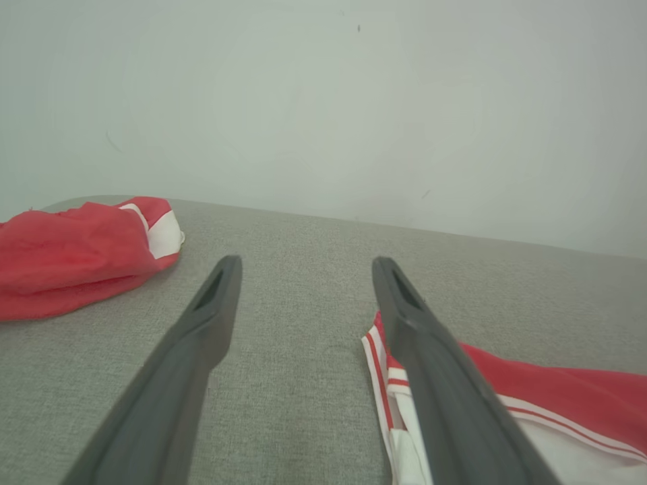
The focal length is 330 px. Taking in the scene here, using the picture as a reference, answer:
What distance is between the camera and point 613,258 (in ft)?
1.65

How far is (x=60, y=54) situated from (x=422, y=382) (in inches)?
26.53

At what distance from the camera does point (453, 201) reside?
0.64m

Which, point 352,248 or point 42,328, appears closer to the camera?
point 42,328

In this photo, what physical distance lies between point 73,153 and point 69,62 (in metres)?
0.15

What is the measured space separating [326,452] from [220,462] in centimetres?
5.7

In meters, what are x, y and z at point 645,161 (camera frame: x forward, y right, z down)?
(0.626, 0.595, -0.150)

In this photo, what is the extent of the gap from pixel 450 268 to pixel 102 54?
593 millimetres

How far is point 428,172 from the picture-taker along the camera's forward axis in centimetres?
60.7

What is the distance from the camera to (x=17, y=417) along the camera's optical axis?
16.3 cm

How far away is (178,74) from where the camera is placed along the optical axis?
49.4 cm

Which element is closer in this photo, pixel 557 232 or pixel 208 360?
pixel 208 360

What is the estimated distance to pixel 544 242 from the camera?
2.284 feet

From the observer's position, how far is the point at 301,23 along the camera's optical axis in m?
0.48

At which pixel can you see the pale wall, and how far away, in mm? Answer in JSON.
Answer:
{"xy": [335, 102], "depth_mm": 535}

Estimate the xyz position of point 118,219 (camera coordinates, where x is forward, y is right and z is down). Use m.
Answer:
(0.220, -0.146, -0.016)

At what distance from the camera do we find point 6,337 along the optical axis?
7.89 inches

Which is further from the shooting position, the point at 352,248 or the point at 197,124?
the point at 197,124
